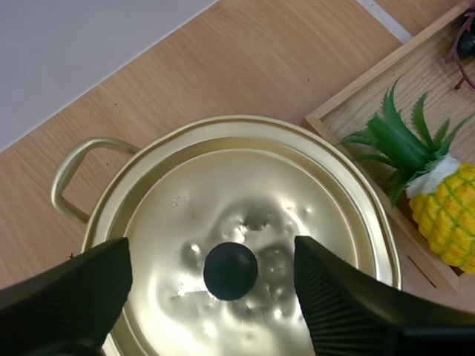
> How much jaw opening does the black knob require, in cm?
approximately 2.6 cm
